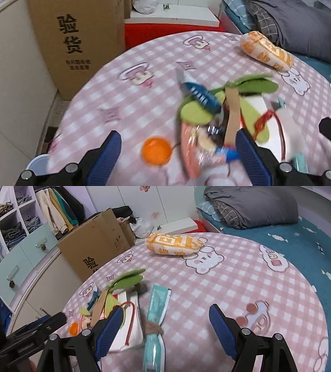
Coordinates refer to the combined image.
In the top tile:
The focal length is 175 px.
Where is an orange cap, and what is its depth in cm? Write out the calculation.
Pixel: (156, 150)
Endpoints: (141, 147), (172, 155)
Size in pixels = sqrt((172 - 141)**2 + (155 - 147)**2) = 32 px
True size ~ 3.1 cm
Depth = focal length * true size / size in pixels = 175 * 3.1 / 32 = 17.0 cm
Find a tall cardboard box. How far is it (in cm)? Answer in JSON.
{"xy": [77, 24], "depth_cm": 67.5}
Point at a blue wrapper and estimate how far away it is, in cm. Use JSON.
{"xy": [202, 95], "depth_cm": 19.8}
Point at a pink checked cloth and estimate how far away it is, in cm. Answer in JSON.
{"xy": [133, 112], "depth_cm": 20.5}
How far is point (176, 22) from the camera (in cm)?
117.4
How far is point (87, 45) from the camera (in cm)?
76.9
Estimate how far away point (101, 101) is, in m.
0.209
